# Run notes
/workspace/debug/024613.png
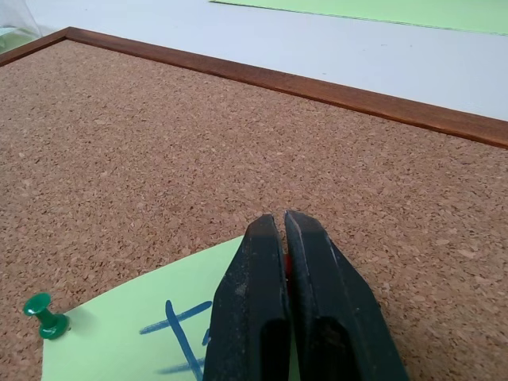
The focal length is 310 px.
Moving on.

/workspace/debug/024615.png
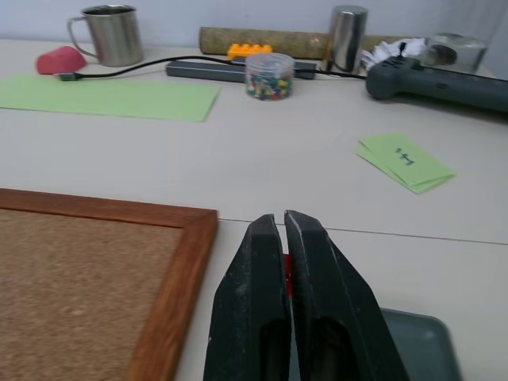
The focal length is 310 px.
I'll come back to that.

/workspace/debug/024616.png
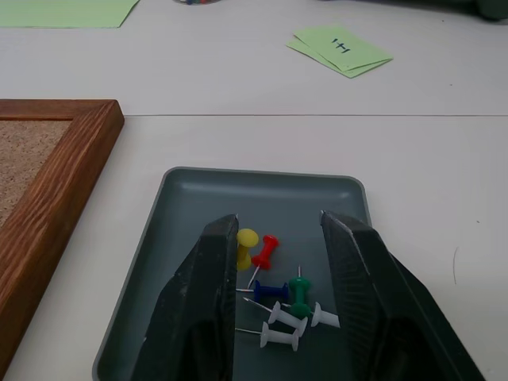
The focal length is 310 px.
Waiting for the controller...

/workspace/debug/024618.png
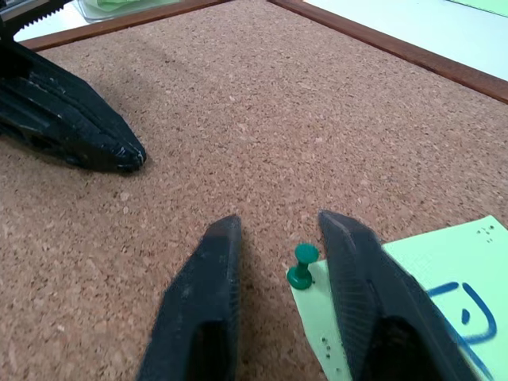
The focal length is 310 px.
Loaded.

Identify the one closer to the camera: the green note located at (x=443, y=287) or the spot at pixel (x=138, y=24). green note located at (x=443, y=287)
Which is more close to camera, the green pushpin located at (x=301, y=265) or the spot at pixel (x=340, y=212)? green pushpin located at (x=301, y=265)
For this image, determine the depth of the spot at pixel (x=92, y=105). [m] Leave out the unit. 0.119
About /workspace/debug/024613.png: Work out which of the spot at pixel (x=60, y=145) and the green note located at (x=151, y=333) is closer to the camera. green note located at (x=151, y=333)
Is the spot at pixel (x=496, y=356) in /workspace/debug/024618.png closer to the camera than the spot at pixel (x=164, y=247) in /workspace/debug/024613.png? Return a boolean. true
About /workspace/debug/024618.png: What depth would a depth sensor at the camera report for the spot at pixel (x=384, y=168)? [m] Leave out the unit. 0.126
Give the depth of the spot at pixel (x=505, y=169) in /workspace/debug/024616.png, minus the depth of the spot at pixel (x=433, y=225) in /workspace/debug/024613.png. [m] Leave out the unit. 0.067
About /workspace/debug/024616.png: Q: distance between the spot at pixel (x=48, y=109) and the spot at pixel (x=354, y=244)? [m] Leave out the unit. 0.181
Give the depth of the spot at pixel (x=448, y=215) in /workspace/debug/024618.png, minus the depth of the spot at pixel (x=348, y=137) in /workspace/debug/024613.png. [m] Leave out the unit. -0.033
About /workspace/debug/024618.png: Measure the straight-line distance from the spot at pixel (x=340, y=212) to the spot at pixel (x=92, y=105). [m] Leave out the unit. 0.102
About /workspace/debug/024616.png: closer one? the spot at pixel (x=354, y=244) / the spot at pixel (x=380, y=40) spot at pixel (x=354, y=244)
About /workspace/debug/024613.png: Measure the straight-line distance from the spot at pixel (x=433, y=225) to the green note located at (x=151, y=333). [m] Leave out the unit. 0.098
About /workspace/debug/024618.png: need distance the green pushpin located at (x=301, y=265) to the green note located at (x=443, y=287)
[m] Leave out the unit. 0.044
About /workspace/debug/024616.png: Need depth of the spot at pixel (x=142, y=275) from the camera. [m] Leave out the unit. 0.123
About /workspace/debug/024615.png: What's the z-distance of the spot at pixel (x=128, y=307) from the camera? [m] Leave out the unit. 0.159
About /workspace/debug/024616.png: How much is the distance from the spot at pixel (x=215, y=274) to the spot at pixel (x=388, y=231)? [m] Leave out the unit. 0.107
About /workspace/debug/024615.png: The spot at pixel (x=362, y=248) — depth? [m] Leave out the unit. 0.211
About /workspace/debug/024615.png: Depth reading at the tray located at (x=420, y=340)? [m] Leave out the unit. 0.155
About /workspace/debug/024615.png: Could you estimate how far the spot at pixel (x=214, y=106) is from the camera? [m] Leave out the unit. 0.369
